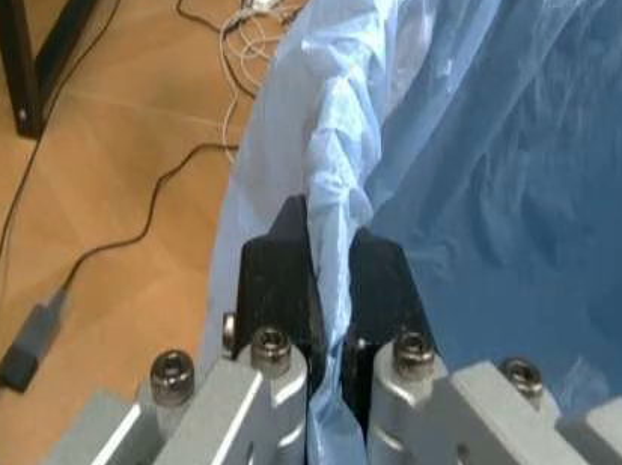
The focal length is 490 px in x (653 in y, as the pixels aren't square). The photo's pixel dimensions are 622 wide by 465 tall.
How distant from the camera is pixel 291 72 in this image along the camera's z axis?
12.8 centimetres

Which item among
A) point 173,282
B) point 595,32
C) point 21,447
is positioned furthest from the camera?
point 173,282

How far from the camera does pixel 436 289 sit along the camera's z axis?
0.742ft

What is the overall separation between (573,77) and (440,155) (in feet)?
0.157

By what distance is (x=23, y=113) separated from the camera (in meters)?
1.087

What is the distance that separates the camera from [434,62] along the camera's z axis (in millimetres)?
156

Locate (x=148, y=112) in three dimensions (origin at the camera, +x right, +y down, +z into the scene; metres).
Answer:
(-0.435, -0.242, 1.272)

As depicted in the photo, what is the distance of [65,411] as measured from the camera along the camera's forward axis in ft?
2.756

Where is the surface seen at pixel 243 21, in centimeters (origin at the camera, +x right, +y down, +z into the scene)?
(-22.2, -51.7, 157.6)

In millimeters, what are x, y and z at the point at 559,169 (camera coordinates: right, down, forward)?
(96, -18, 196)

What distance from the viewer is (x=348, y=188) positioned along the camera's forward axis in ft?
0.355

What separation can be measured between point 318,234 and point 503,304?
15.0 cm

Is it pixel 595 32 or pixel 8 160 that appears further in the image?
pixel 8 160

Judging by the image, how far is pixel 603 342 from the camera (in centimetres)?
21.9

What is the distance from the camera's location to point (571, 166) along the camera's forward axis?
195mm

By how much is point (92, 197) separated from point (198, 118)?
336mm

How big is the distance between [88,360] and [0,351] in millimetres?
160

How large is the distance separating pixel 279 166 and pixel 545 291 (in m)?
0.143

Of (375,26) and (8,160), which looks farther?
(8,160)

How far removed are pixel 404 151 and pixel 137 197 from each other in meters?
1.040

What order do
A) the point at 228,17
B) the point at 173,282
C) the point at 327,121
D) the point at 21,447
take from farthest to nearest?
the point at 228,17
the point at 173,282
the point at 21,447
the point at 327,121

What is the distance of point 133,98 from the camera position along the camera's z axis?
50.64 inches
